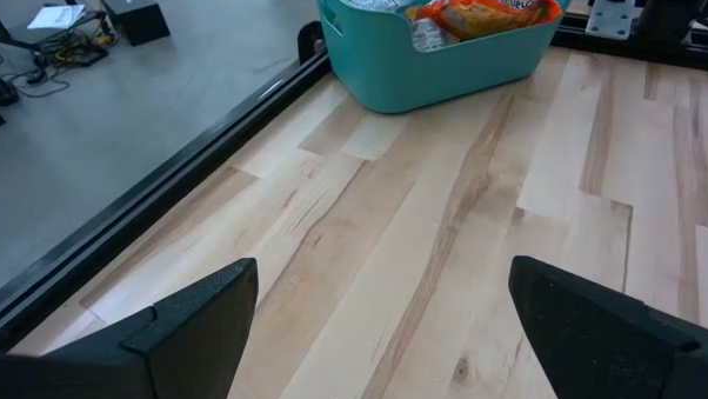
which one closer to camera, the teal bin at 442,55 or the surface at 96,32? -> the teal bin at 442,55
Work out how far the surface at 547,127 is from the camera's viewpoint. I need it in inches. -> 15.8 inches
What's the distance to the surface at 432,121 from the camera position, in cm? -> 41.7 centimetres
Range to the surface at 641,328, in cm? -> 6.5 centimetres
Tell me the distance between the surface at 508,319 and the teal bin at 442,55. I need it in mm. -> 255 millimetres
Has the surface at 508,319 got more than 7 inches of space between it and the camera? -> yep
